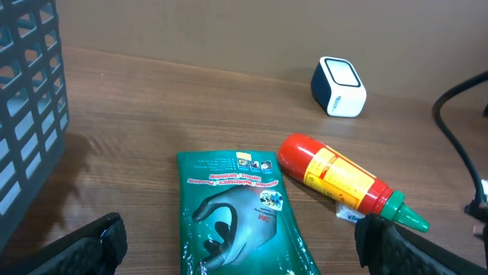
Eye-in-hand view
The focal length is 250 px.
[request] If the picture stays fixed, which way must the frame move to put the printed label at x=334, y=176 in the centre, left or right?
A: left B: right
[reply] B: right
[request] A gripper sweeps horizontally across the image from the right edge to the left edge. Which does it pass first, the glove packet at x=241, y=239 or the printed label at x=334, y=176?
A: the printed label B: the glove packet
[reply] A: the printed label
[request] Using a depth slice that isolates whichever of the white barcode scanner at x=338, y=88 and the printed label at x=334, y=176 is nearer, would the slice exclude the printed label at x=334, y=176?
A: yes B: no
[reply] B: no
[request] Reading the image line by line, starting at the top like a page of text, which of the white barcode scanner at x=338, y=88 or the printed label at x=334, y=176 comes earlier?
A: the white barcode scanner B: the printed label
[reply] A: the white barcode scanner
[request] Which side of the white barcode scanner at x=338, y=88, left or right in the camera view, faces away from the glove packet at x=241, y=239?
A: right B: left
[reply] A: right
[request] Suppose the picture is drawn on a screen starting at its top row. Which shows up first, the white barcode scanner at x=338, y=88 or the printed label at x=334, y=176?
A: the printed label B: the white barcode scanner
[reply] B: the white barcode scanner
